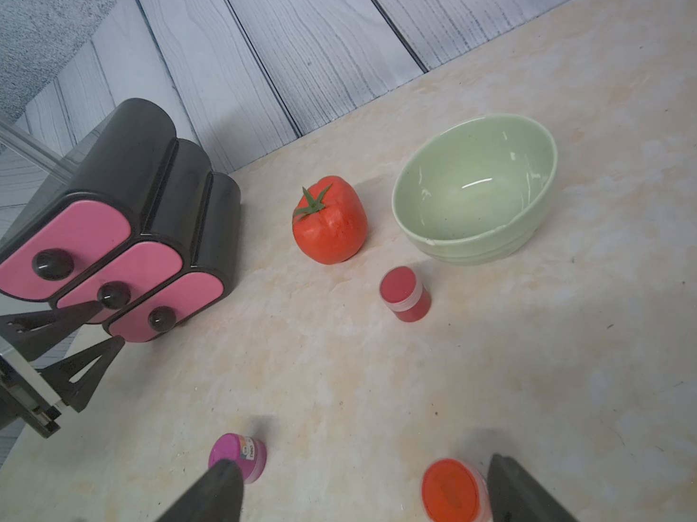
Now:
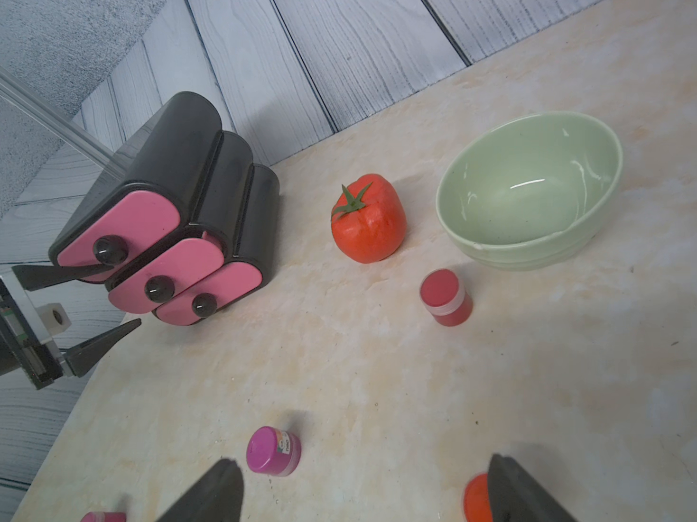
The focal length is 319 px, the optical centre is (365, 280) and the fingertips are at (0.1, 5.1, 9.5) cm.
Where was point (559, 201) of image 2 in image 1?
[507, 199]
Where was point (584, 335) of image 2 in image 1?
[532, 323]
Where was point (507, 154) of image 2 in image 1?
[458, 155]
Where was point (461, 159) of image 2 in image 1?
[414, 160]
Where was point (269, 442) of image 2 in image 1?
[232, 449]
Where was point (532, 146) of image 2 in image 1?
[480, 147]
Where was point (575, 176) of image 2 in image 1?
[520, 175]
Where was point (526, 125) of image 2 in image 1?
[472, 128]
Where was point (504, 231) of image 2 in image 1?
[458, 228]
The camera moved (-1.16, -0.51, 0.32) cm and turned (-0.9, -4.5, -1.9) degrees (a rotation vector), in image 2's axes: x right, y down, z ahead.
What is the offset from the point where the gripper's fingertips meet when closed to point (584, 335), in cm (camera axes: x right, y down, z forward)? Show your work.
In image 1: (532, 323)
Lens distortion: small
Corrected for the turn = (532, 323) rotated by (0.9, 4.5, 1.9) degrees = (563, 326)
Disparity in x = 563 - 584 = -21 px
Pixels from centre = 563 - 365 = 198 px
Depth = (focal length · move right - pixels from centre · move ahead) / disparity = (319 · (-1.16) - 198 · 0.32) / (-21) = (-370.04 - 63.36) / (-21) = -433.4 / (-21) = 20.6 cm
Right of the camera ≈ 14.1 cm
Down from the camera ≈ 3.3 cm
Offset = (right, down, depth) - fingertips = (14.1, 3.3, 20.6) - (0.1, 5.1, 9.5) = (14.0, -1.8, 11.1) cm
Between the fingers? no
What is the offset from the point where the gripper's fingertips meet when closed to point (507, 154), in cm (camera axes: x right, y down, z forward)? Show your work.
In image 1: (458, 155)
Lens distortion: small
Corrected for the turn = (458, 155) rotated by (0.9, 4.5, 1.9) degrees = (491, 149)
Disparity in x = 491 - 507 = -16 px
Pixels from centre = 491 - 365 = 126 px
Depth = (focal length · move right - pixels from centre · move ahead) / disparity = (319 · (-1.16) - 126 · 0.32) / (-16) = (-370.04 - 40.32) / (-16) = -410.36 / (-16) = 25.6 cm
Right of the camera ≈ 11.4 cm
Down from the camera ≈ -9.5 cm
Offset = (right, down, depth) - fingertips = (11.4, -9.5, 25.6) - (0.1, 5.1, 9.5) = (11.3, -14.6, 16.1) cm
Between the fingers? no
